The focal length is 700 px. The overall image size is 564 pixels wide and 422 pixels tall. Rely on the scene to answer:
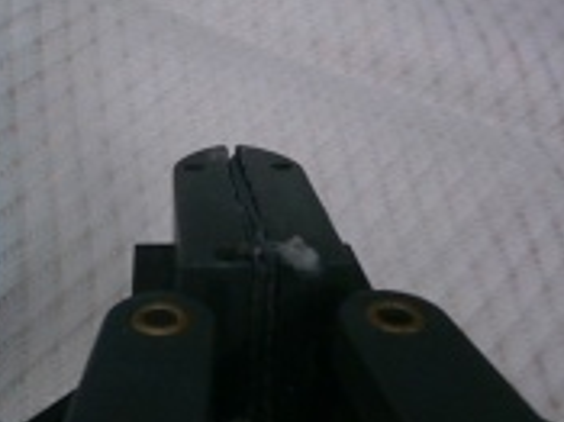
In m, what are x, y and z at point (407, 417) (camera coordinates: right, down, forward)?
(0.010, 0.016, 0.060)

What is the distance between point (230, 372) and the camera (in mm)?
79

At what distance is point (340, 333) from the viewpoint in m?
0.072

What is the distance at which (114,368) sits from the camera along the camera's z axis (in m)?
0.063

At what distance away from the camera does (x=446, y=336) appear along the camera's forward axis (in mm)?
71

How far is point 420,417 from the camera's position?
0.060m

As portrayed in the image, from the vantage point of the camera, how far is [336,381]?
7.8cm

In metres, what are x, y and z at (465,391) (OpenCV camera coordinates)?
(0.015, 0.015, 0.063)

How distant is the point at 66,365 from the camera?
4.95 inches

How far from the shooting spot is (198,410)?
59 millimetres

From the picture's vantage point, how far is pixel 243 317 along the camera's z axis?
78mm
